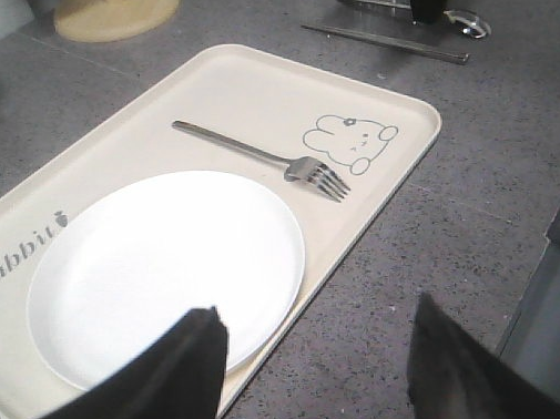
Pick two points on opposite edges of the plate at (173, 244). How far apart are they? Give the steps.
True size ≈ 18.1 cm
Edges: (29, 293), (304, 259)
Apparent size = √((304 - 29)² + (293 - 259)²) = 277 px
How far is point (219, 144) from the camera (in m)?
0.48
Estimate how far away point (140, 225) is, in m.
0.41
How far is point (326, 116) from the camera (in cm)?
48.8
